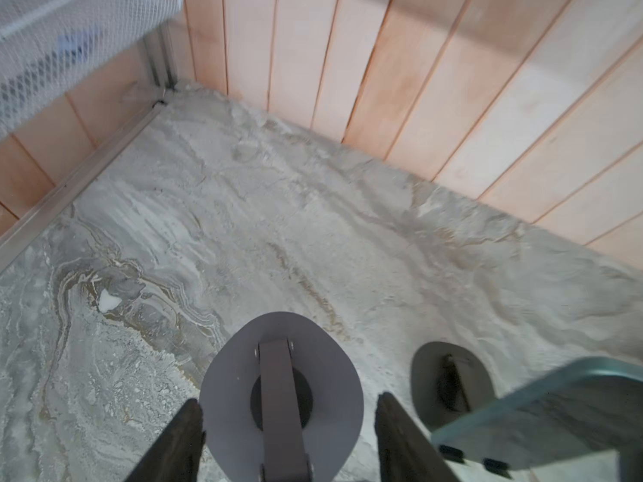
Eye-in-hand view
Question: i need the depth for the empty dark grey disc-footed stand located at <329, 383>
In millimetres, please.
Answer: about 158 mm

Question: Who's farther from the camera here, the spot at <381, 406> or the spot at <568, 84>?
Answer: the spot at <568, 84>

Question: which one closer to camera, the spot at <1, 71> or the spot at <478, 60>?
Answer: the spot at <1, 71>

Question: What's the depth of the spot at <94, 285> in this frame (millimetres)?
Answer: about 254 mm

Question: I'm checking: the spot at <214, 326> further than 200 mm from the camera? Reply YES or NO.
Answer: YES

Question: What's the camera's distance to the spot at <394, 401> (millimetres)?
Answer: about 89 mm

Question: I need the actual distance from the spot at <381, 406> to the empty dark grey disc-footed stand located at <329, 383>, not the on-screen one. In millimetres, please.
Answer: about 76 mm

